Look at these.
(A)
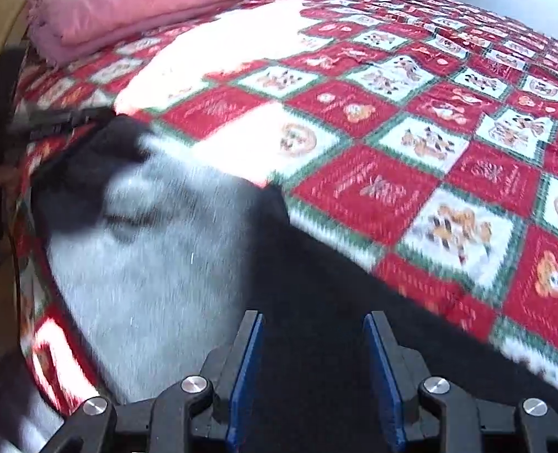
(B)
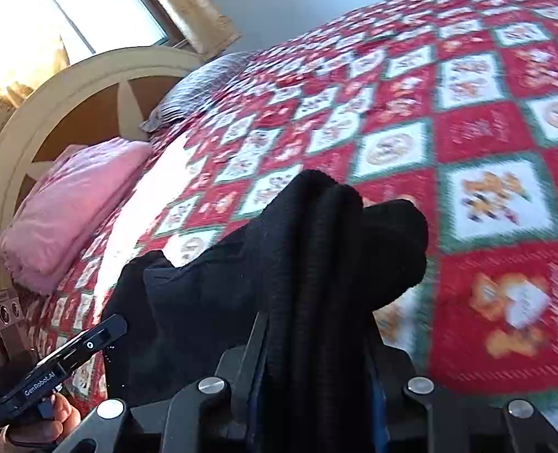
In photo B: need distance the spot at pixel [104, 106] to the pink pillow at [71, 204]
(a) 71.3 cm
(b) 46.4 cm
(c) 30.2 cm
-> (a)
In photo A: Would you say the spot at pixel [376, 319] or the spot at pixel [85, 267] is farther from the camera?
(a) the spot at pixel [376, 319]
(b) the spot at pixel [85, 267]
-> (b)
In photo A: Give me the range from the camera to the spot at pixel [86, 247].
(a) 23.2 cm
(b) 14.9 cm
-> (a)
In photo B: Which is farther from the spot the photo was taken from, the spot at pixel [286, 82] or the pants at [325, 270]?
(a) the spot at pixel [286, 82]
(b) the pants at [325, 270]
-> (a)
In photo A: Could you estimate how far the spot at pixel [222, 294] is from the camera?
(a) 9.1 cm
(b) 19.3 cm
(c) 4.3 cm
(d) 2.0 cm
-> (b)
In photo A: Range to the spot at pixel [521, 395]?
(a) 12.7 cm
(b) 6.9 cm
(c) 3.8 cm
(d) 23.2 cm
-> (a)
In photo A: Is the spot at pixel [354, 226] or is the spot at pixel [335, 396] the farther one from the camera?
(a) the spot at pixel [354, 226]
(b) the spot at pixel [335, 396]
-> (a)
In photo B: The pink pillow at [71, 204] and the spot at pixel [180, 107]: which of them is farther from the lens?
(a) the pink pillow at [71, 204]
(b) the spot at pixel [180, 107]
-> (b)
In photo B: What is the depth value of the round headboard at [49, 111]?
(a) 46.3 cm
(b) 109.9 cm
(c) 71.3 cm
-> (b)
